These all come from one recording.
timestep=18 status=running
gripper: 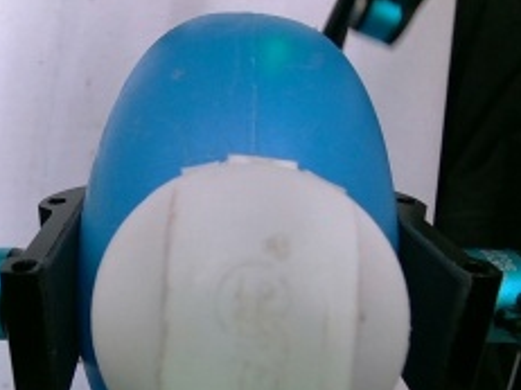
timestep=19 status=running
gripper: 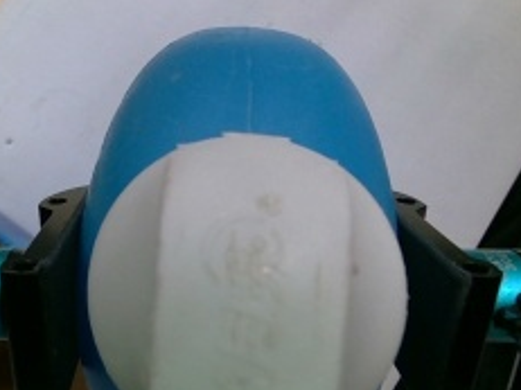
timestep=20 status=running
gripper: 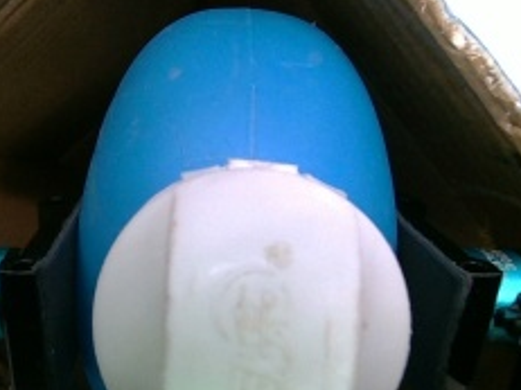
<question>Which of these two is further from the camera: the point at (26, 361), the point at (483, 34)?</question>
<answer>the point at (483, 34)</answer>
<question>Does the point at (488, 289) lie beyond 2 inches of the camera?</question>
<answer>yes</answer>
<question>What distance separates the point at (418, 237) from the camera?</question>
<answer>~3.7 inches</answer>
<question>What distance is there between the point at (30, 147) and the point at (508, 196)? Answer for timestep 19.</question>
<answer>~17.8 inches</answer>
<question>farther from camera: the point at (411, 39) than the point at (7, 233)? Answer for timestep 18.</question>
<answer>yes</answer>
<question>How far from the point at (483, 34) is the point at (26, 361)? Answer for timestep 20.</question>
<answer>~10.0 inches</answer>
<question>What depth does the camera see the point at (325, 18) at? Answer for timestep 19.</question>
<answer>~19.7 inches</answer>
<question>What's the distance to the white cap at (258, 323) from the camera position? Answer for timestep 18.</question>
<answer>~2.2 inches</answer>
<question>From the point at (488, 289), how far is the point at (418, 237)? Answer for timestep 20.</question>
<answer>~0.6 inches</answer>
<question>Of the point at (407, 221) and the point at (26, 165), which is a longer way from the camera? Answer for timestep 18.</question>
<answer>the point at (26, 165)</answer>
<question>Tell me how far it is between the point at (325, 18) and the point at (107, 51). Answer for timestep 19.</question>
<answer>~8.5 inches</answer>
